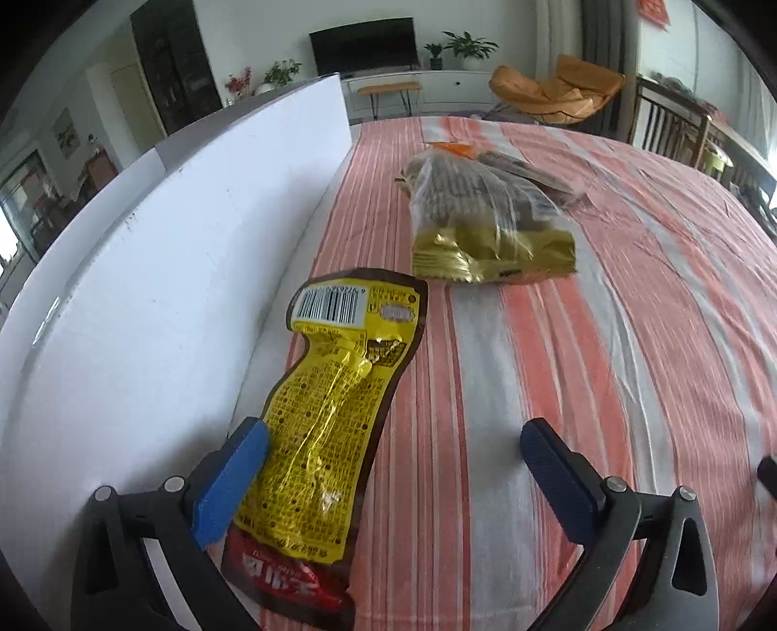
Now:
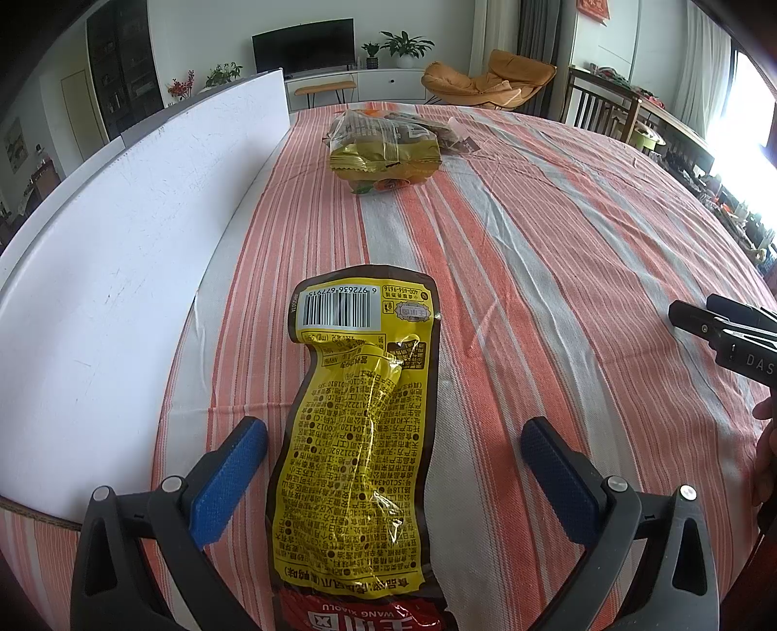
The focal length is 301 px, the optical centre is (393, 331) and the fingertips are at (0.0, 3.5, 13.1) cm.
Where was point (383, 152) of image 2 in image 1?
[496, 245]
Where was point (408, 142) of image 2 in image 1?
[531, 229]
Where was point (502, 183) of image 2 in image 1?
[623, 268]
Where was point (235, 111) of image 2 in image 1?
[288, 126]
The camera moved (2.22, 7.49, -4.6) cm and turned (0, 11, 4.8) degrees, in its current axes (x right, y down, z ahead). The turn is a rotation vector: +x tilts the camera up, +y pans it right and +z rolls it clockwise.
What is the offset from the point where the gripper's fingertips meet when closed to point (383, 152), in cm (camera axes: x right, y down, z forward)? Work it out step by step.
Same point in image 1: (496, 245)
Lens distortion: too large to triangulate
Depth by eye ≈ 16.0 cm
Right of the camera ≈ -0.6 cm
Down from the camera ≈ -11.0 cm
Offset = (right, down, depth) - fingertips = (-0.6, -11.0, 16.0) - (0.0, 3.5, 13.1) = (-0.6, -14.5, 2.9) cm
Is that point where the fingertips would close? no
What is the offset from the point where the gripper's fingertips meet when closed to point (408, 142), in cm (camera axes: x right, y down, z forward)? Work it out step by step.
Same point in image 1: (531, 229)
Lens distortion: too large to triangulate
Depth by eye ≈ 16.2 cm
Right of the camera ≈ 0.9 cm
Down from the camera ≈ -11.9 cm
Offset = (right, down, depth) - fingertips = (0.9, -11.9, 16.2) - (0.0, 3.5, 13.1) = (0.9, -15.4, 3.1) cm
Is that point where the fingertips would close? no
